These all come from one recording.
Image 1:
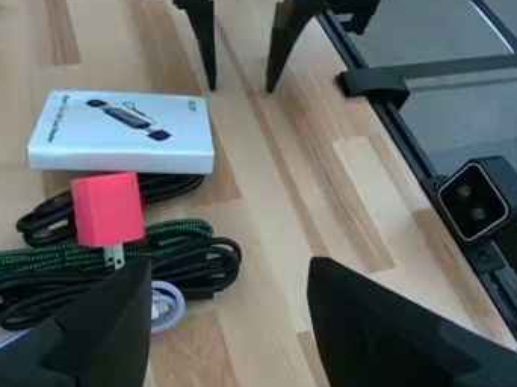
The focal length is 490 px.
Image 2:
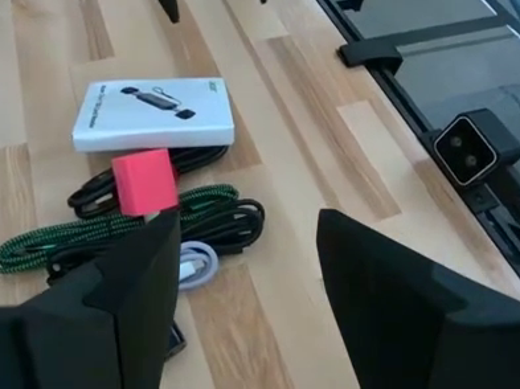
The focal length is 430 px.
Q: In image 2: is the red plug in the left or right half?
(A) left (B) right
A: (A) left
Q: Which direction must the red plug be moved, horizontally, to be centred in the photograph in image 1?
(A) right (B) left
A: (A) right
